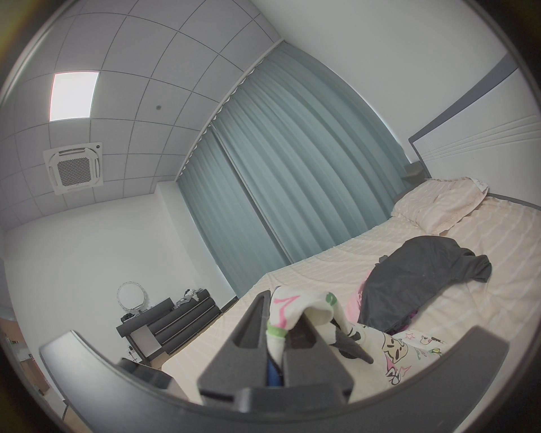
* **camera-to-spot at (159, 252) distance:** 2.35 metres
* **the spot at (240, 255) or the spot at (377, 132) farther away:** the spot at (240, 255)
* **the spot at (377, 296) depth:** 0.35 metres
